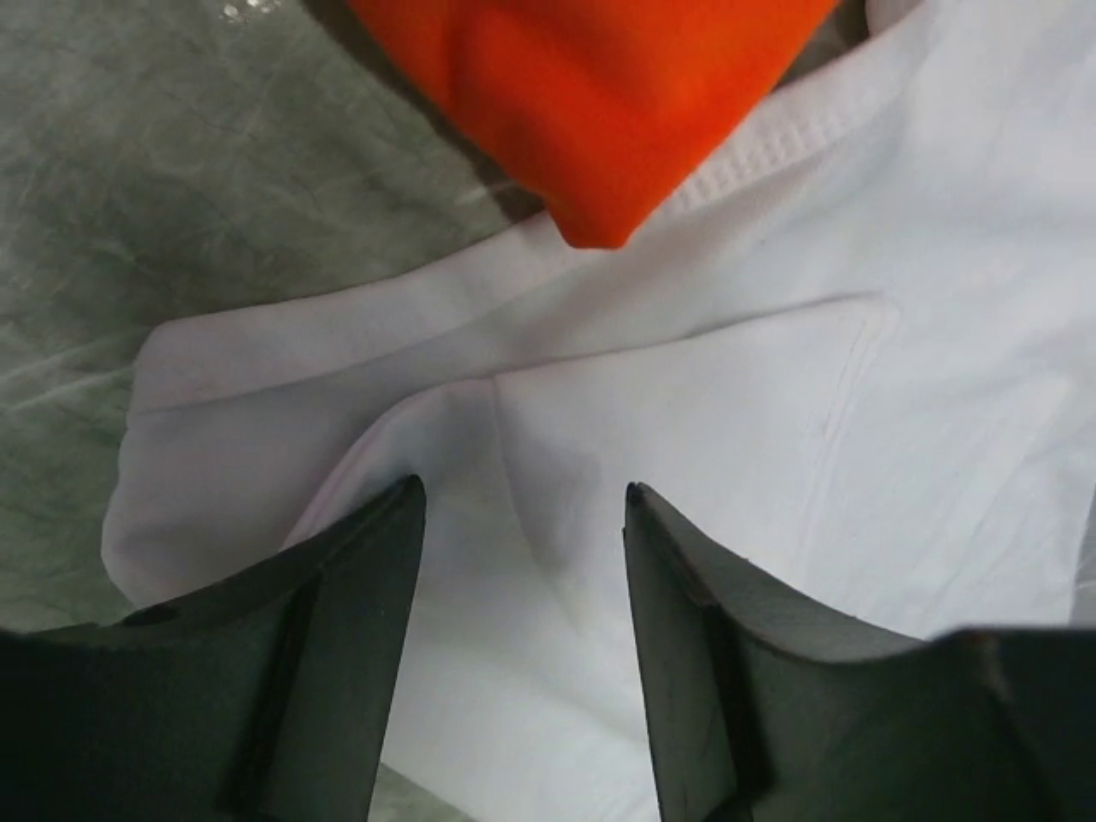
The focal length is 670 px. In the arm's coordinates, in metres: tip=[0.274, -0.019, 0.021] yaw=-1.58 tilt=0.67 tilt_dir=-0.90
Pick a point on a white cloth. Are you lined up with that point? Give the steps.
White cloth: pixel (834, 351)
Going straight down, the gripper lands at: (490, 466)
Gap right in the image ~ 0.116 m
Gap up in the image ~ 0.007 m
Image right, in the arm's axes = (cos(yaw), sin(yaw)) = (cos(-1.58), sin(-1.58)) = (-0.009, -1.000)
Image up, in the arm's axes = (-sin(yaw), cos(yaw)) = (1.000, -0.009)
Move = gap right * image right + gap up * image up = 0.116 * (-0.009, -1.000) + 0.007 * (1.000, -0.009) = (0.006, -0.116) m
Target = tip + move = (0.274, -0.019) + (0.006, -0.116) = (0.280, -0.135) m
Length of the move = sqrt(0.006**2 + (-0.116)**2) = 0.116 m
Lined up (within 0.02 m)? 0.116 >= 0.02, so no
